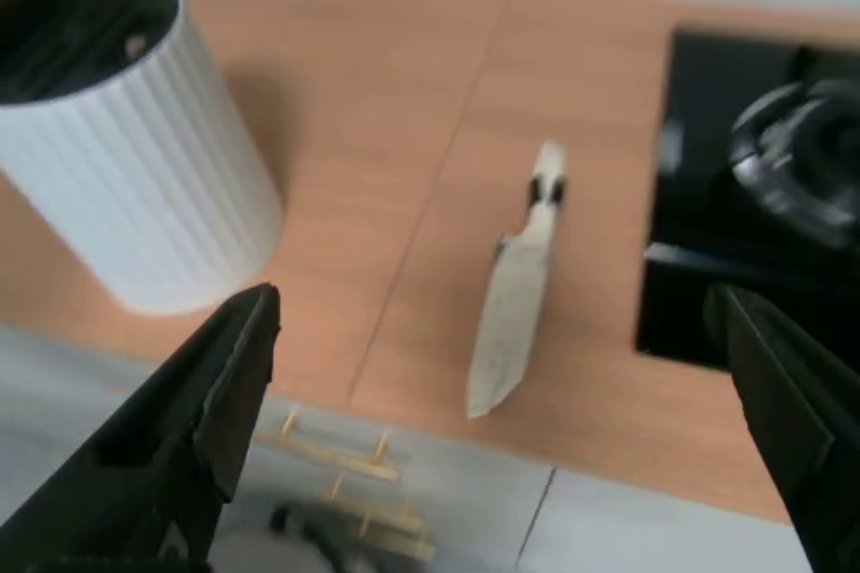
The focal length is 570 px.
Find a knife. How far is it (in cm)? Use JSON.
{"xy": [519, 303], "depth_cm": 43.1}
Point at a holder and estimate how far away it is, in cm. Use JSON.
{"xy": [101, 148], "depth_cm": 31.5}
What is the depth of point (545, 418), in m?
0.397
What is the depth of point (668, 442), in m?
0.385
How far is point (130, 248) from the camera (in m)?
0.378
